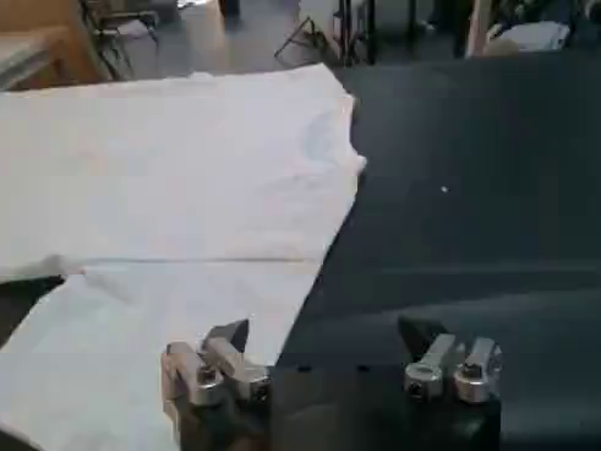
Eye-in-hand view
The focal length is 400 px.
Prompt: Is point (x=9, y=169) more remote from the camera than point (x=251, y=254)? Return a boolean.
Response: True

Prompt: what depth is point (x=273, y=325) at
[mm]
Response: 268 mm.

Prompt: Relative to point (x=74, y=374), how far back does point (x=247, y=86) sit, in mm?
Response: 372 mm.

